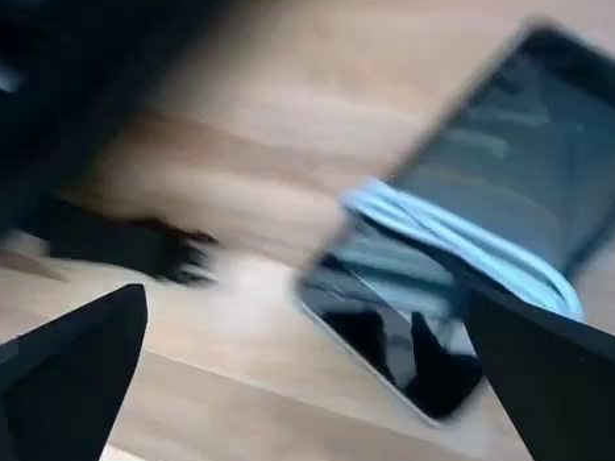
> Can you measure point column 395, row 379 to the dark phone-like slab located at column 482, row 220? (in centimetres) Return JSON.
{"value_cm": 7.3}
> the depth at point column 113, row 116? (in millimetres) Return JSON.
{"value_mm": 180}
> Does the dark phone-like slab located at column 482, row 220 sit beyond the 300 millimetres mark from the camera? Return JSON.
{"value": false}
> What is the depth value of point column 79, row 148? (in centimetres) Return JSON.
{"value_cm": 17.3}
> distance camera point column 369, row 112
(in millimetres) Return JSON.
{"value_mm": 191}
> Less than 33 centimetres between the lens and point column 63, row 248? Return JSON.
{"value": true}
